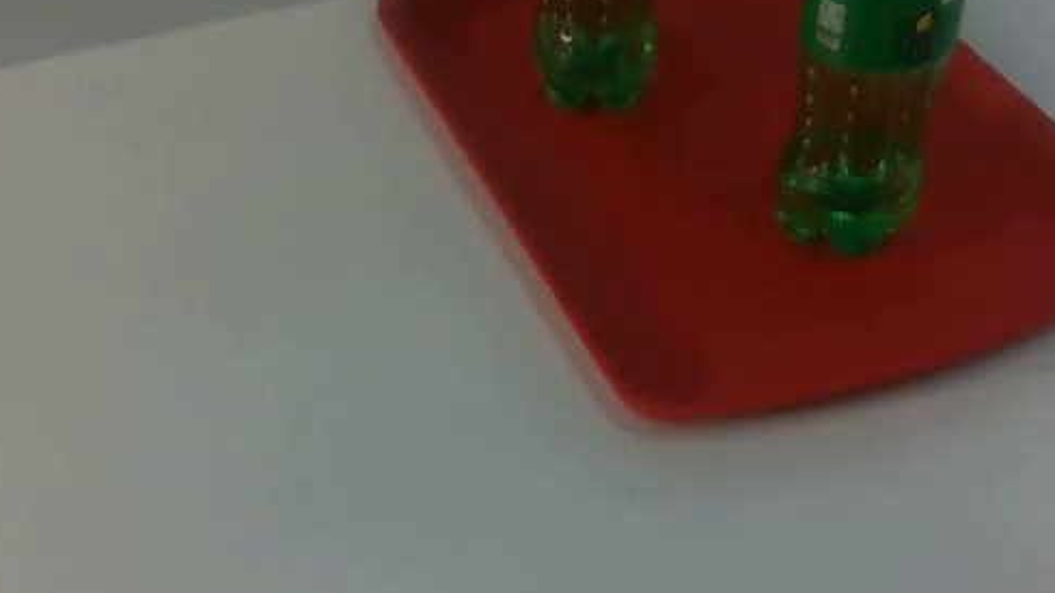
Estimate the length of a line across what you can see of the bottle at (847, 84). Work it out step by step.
Real size ≈ 5.3 cm
Edge pixels: (798, 78), (933, 97)
Size in pixels = sqrt((933 - 798)^2 + (97 - 78)^2) = 136 px
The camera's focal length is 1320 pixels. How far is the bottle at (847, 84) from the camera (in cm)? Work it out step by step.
Depth = focal length * real size / size in pixels = 1320 * 5.3 / 136 = 51.4 cm
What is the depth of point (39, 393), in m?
0.538
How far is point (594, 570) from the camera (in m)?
0.473
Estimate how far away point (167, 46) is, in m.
0.696
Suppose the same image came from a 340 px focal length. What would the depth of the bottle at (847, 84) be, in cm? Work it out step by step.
Depth = focal length * real size / size in pixels = 340 * 5.3 / 136 = 13.2 cm
